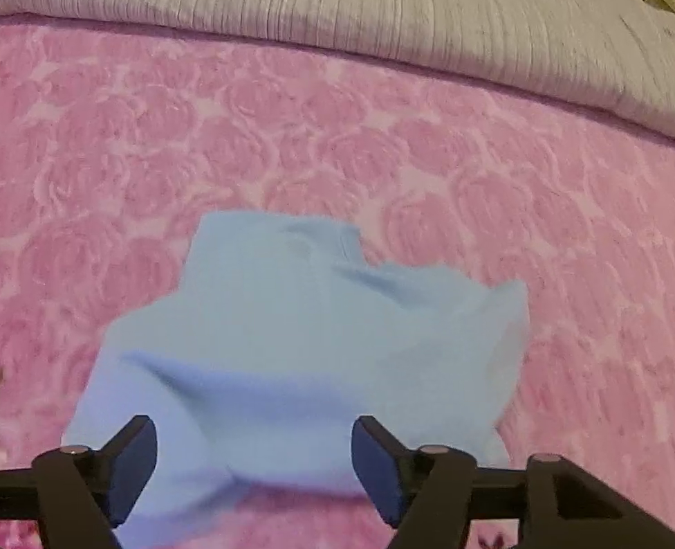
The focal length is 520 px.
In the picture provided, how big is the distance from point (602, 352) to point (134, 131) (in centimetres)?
71.9

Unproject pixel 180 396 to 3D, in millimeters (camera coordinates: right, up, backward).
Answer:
(-130, -103, -413)

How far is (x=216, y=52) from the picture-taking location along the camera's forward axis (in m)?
0.849

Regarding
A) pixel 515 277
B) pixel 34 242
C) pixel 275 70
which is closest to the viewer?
pixel 34 242

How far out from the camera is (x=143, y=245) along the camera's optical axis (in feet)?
1.925

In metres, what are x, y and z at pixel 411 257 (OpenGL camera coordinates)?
(0.092, 0.022, -0.637)

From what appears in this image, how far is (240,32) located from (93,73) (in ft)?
0.904

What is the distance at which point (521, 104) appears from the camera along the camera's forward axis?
2.877ft

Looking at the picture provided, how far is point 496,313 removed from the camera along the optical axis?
54.7 cm

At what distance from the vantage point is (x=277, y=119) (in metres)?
0.753

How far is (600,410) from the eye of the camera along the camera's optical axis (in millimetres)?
541

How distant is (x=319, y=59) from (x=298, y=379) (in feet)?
2.109

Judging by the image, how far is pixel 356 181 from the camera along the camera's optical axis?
69.7 centimetres

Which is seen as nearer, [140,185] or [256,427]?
[256,427]

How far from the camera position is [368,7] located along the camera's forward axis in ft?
2.752

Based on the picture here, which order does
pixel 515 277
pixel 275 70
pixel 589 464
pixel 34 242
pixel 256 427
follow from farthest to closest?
1. pixel 275 70
2. pixel 515 277
3. pixel 34 242
4. pixel 589 464
5. pixel 256 427

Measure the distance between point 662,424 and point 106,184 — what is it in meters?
0.793

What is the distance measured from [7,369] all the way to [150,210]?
26.9 cm

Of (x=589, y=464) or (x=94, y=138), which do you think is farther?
(x=94, y=138)

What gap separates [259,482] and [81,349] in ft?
0.792

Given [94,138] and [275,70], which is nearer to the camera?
[94,138]

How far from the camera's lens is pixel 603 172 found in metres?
0.807

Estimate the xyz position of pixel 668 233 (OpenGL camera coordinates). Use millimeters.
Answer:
(572, 74, -750)
